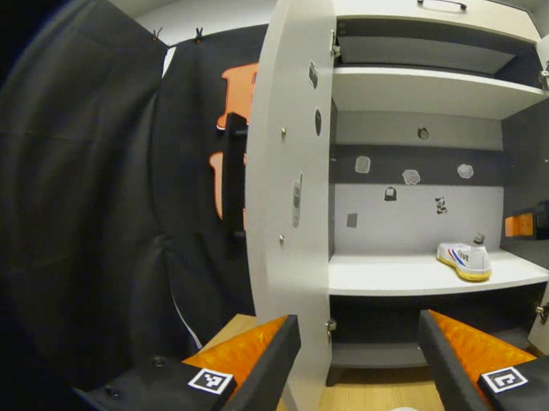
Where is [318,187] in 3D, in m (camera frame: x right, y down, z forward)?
(0.060, -0.028, 0.353)

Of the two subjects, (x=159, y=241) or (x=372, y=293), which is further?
(x=159, y=241)

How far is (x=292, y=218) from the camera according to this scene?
254 mm

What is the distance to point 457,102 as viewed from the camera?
16.53 inches

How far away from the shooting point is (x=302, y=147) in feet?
0.904

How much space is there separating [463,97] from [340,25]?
0.326 m

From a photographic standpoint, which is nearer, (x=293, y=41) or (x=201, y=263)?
(x=293, y=41)

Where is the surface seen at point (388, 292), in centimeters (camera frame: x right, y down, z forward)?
(18.8, 17.6, 39.1)

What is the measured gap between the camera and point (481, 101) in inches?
14.99

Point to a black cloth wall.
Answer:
(87, 211)

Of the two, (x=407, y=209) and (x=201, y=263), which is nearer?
(x=407, y=209)

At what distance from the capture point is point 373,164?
0.596 meters

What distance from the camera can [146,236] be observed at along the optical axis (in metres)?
0.880

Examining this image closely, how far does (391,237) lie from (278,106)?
1.774 feet

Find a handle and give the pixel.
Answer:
(442, 2)

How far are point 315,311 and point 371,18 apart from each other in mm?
617

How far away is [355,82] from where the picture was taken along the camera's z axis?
427 mm

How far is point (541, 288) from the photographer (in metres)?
0.282

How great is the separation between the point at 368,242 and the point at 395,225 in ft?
0.283
